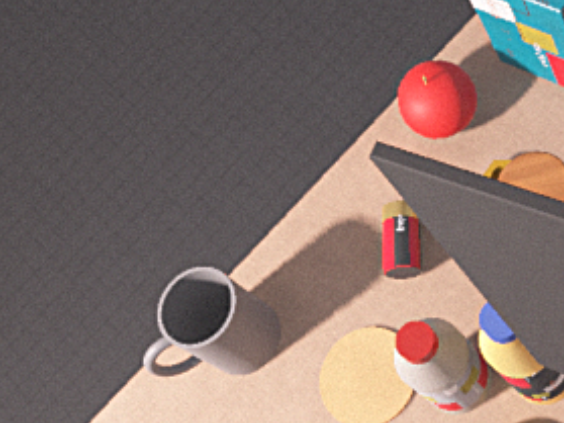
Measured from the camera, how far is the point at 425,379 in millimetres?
872

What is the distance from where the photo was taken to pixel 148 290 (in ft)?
7.402

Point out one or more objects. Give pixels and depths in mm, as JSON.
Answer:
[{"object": "bottle", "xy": [441, 365], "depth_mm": 866}]

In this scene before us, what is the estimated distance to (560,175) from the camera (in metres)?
0.831

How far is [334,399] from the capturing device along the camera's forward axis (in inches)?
39.26

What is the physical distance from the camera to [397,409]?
97.2 centimetres
